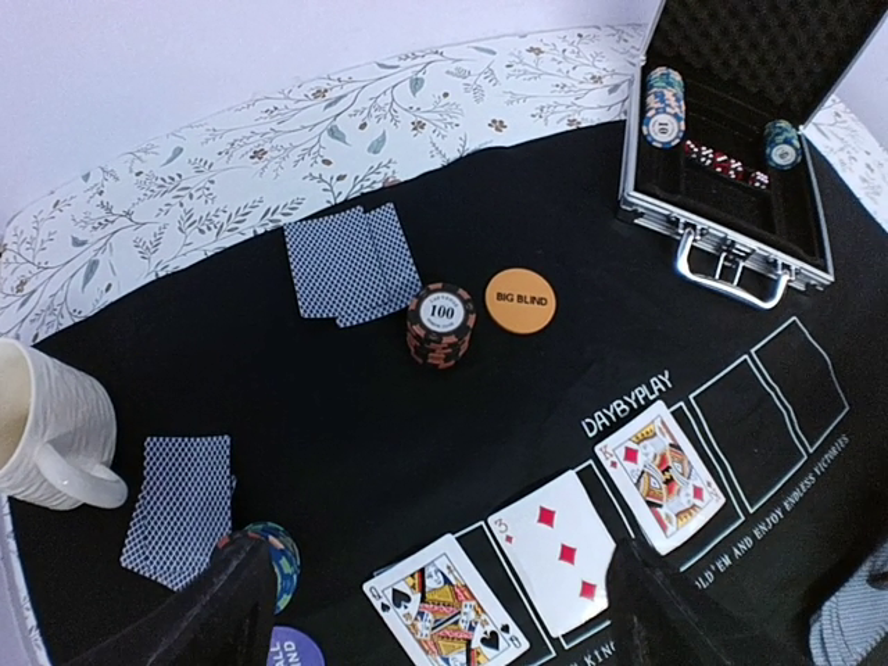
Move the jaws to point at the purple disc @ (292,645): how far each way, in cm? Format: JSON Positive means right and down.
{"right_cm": -8.5, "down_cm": 17.0}
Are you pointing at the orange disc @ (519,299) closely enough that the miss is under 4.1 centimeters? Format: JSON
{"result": false}
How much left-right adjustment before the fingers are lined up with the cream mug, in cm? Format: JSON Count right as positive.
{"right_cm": -22.2}
